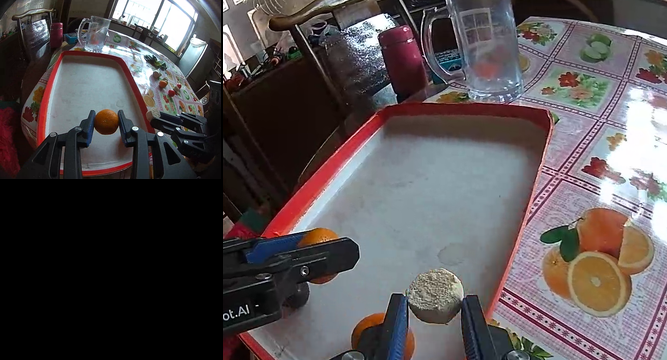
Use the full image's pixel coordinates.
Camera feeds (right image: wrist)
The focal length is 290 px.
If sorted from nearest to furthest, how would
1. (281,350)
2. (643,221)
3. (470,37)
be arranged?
(281,350) < (643,221) < (470,37)

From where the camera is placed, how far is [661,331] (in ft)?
0.405

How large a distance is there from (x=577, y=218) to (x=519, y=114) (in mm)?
133

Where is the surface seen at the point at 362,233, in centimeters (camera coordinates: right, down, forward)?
(-7.1, 4.4, 23.9)

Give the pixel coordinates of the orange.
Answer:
[321, 237]

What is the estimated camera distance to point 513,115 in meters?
0.298

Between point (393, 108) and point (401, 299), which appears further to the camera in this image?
point (393, 108)

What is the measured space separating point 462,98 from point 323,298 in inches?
12.70

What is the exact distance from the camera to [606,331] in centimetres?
13.6

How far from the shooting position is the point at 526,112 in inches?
11.39

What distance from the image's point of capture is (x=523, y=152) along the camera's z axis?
27.7 centimetres

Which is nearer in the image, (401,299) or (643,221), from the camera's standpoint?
(401,299)

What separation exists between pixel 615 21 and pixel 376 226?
5.500 feet

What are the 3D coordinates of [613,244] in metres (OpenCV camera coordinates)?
(0.121, 0.042, 0.181)

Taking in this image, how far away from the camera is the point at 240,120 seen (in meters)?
0.936

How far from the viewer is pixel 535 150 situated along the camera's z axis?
0.274 meters

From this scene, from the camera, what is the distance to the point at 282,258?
118mm

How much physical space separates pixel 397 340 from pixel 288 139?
1.226 metres
